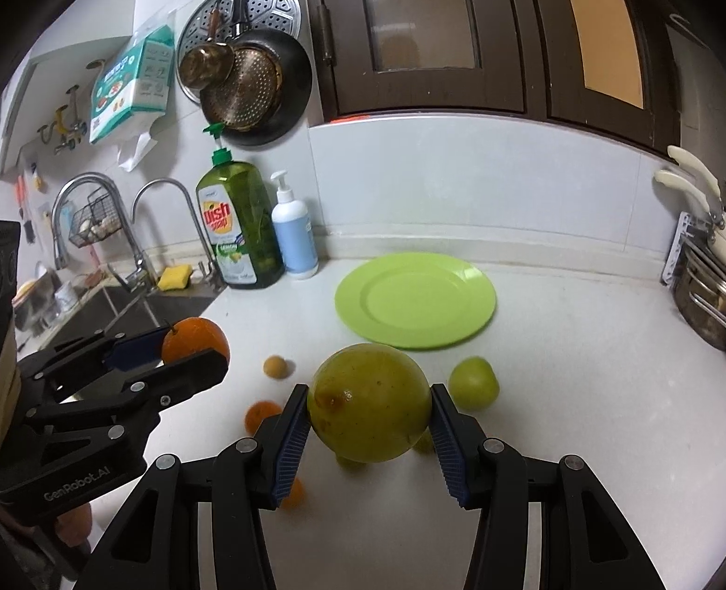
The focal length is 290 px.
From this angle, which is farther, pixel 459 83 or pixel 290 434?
pixel 459 83

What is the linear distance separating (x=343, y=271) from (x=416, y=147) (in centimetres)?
24.2

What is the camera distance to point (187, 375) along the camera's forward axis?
4.19 inches

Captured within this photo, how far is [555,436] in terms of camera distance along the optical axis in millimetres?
200

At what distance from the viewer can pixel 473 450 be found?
70 mm

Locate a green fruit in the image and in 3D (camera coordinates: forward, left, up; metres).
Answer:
(473, 383), at (0.225, -0.094, -0.074)

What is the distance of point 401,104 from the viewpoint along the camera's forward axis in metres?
0.422

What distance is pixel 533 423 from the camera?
0.218 metres

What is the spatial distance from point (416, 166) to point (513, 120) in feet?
0.588

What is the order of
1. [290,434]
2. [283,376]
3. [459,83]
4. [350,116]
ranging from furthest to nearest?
[350,116] > [459,83] > [283,376] > [290,434]

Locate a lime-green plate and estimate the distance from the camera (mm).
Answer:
[416,300], 396 mm

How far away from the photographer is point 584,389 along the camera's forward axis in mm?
232

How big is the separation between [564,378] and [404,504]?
21.6 centimetres

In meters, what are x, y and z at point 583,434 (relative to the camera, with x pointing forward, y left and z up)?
(0.191, -0.212, -0.130)

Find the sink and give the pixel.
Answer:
[113,309]

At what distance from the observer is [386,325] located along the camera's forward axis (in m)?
0.355

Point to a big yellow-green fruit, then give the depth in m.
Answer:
(370, 403), 0.088 m

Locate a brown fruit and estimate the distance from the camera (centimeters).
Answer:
(276, 366), 30.0 centimeters

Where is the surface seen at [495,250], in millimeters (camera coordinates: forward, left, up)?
(451, -226, 78)

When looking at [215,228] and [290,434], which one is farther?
[215,228]

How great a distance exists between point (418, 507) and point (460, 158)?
1.483 ft

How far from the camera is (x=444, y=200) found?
443 millimetres
